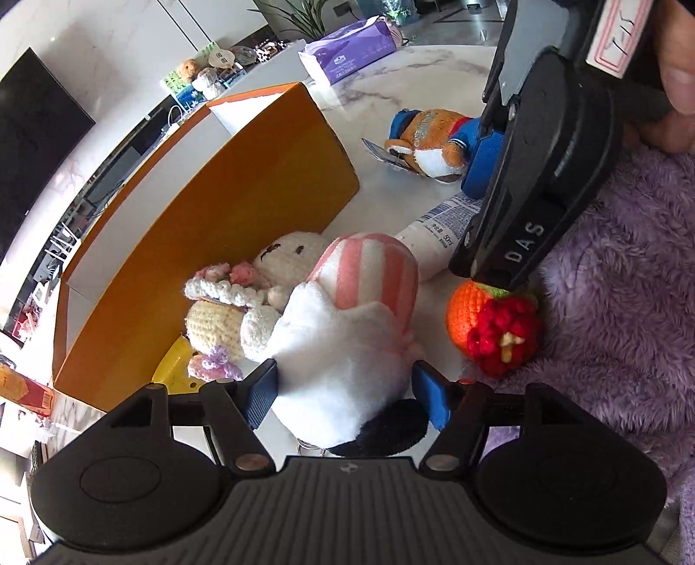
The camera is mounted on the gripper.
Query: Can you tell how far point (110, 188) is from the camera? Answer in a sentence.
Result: The distance from the camera to point (110, 188) is 1430 mm.
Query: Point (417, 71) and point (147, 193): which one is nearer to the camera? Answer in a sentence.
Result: Checking point (417, 71) against point (147, 193), the one with less depth is point (147, 193).
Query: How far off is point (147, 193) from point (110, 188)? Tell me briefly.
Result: Straight-line distance, point (110, 188) to point (147, 193): 1640 mm.
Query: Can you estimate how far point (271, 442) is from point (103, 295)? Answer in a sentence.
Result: Going straight from point (103, 295) to point (271, 442) covers 150 mm.
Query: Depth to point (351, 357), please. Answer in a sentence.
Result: Looking through the camera, point (351, 357) is about 130 mm away.
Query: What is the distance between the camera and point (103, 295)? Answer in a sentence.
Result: Looking through the camera, point (103, 295) is about 168 mm away.
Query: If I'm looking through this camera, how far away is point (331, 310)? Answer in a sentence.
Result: Seen from the camera, point (331, 310) lies at a depth of 138 mm.
